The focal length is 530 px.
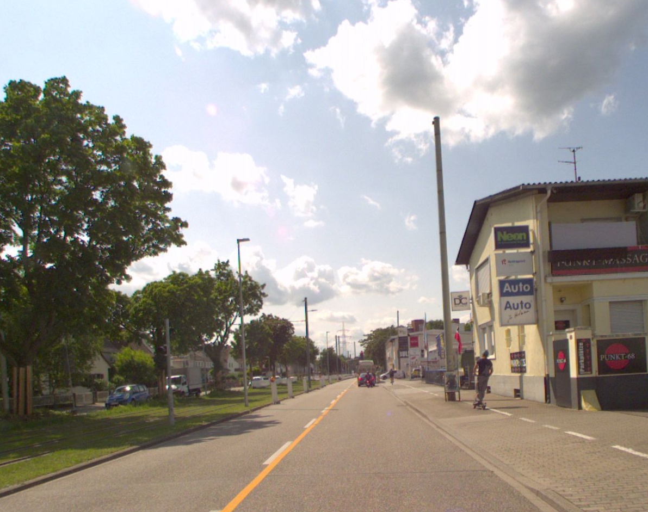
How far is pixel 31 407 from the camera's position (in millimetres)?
23986

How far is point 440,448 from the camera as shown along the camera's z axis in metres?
9.42

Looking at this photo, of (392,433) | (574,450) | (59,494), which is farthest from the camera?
(392,433)

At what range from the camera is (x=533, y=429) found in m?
10.9

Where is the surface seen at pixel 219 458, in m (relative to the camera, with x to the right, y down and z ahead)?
(-1.92, 3.66, 9.31)

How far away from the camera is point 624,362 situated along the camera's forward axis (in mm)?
14163

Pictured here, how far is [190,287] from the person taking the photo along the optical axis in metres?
40.0

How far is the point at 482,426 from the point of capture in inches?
476

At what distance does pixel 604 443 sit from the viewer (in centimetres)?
827

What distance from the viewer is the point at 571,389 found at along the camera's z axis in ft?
47.3

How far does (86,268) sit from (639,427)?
2104 centimetres

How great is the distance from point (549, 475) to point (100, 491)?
6162 mm

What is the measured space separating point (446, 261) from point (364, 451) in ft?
48.8

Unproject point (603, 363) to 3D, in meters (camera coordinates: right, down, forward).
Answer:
(7.94, 2.95, 14.19)

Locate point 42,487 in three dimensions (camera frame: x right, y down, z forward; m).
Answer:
(-4.25, 3.45, 7.73)

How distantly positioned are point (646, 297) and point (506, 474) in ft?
43.8

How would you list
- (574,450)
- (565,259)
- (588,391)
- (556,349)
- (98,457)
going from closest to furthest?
(574,450)
(98,457)
(588,391)
(556,349)
(565,259)

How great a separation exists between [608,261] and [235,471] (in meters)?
14.8

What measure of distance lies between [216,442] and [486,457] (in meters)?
6.58

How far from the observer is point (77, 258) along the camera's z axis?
912 inches

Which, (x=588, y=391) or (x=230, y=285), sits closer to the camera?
(x=588, y=391)

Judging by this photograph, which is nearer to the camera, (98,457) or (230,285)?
(98,457)
